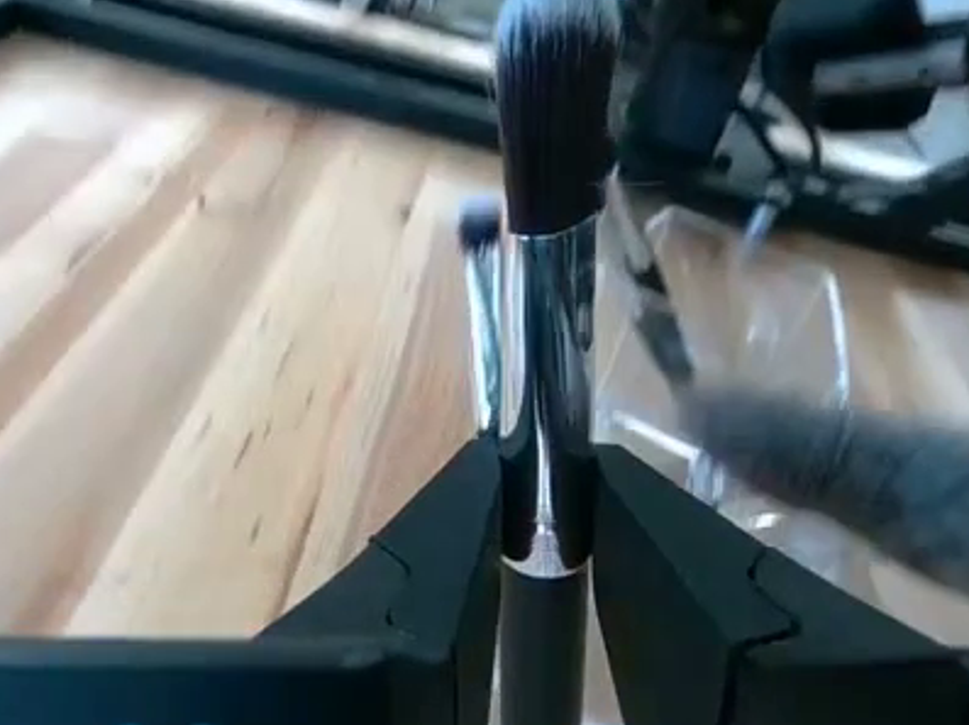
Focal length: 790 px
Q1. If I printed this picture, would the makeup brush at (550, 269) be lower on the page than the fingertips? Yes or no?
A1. No.

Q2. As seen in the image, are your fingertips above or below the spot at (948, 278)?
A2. Below.

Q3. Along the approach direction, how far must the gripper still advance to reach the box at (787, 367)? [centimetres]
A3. 22.0 centimetres.

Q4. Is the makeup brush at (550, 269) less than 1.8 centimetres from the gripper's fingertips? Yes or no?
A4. No.

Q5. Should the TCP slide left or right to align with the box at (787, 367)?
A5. Right.

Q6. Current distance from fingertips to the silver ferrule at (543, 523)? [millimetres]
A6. 14 millimetres.

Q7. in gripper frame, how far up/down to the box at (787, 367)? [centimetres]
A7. Down 6.8 centimetres.

